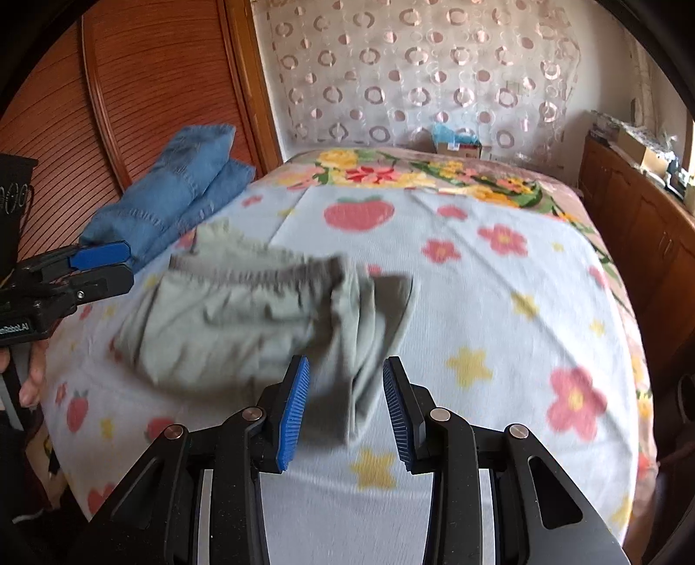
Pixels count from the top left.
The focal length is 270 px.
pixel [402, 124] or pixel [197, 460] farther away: pixel [402, 124]
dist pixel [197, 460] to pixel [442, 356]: 13.6 cm
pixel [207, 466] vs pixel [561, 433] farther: pixel [561, 433]
